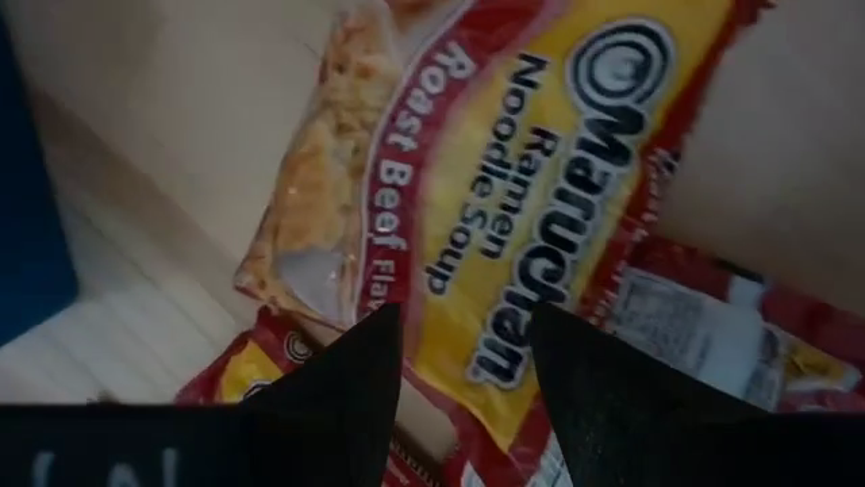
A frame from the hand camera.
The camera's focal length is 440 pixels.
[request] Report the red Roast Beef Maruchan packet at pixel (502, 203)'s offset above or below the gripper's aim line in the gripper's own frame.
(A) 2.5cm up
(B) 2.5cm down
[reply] (A)
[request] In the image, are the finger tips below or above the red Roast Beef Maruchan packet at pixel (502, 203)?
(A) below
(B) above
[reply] (A)
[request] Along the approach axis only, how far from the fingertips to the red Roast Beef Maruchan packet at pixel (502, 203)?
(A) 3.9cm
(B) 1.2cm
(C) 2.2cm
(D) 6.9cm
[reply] (C)
